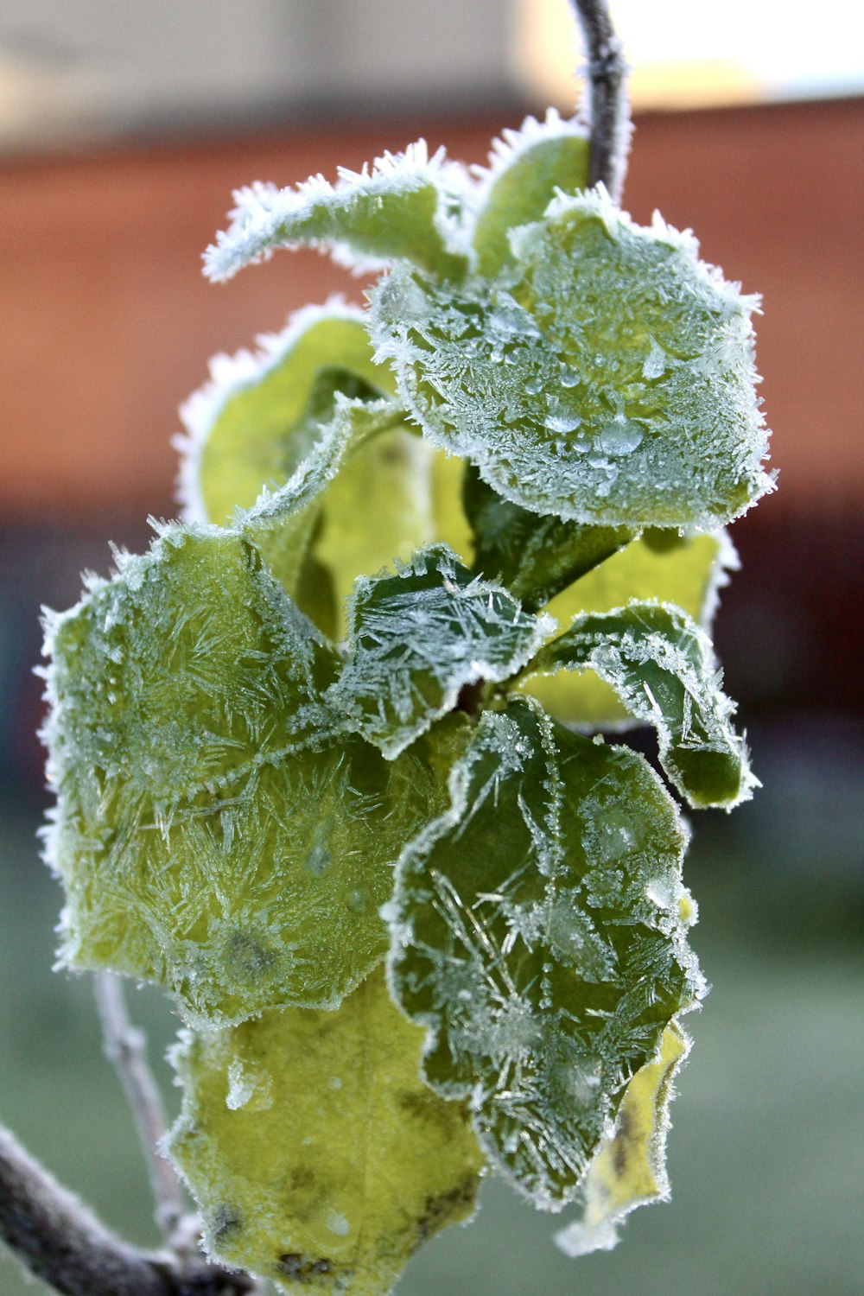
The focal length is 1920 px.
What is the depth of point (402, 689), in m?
0.11
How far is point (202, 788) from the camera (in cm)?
11.6
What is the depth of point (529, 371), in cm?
11.5
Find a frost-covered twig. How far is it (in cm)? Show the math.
Pixel: (140, 1096)
Edges: (104, 972), (174, 1234)
Size in the image = √((174 - 104)² + (1234 - 972)²) = 271 px
Real size ≈ 2.5 cm
Distance = focal length × real size / size in the image = 1920 × 2.5 / 271 = 17.7 cm
